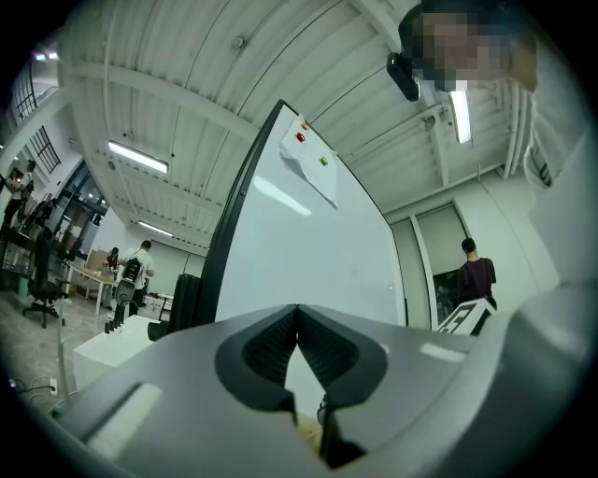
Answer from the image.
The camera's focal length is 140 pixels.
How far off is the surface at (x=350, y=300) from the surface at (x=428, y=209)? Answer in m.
2.690 meters
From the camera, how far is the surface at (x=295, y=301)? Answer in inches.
7.2 inches
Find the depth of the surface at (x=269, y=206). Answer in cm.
19.5 centimeters
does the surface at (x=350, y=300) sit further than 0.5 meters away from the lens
no
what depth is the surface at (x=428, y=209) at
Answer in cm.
187.0 centimeters
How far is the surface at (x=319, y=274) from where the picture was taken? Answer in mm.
232 millimeters
